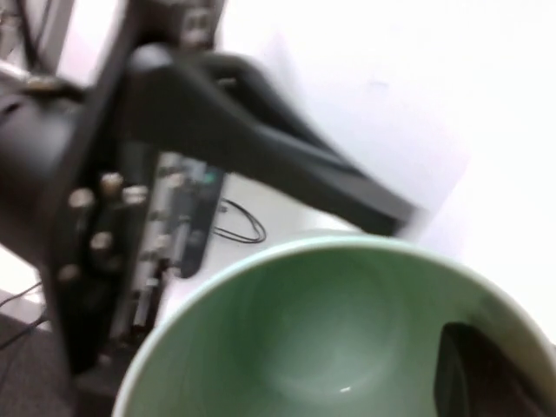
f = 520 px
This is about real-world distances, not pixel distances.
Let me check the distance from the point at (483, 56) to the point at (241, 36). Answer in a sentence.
distance from the point at (483, 56) to the point at (241, 36) is roughly 307 millimeters
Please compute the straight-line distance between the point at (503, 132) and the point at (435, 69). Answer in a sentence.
The distance of the point at (503, 132) from the point at (435, 69) is about 107 millimeters.
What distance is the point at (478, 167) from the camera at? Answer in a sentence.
From the lens, the point at (478, 167) is about 610 millimeters away.
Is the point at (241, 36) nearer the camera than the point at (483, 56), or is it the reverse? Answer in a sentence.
Out of the point at (241, 36) and the point at (483, 56), closest to the camera is the point at (483, 56).
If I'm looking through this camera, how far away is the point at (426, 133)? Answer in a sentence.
Looking through the camera, the point at (426, 133) is about 630 millimeters away.
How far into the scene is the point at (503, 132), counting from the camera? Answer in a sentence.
The range from the camera to the point at (503, 132) is 597 millimeters.
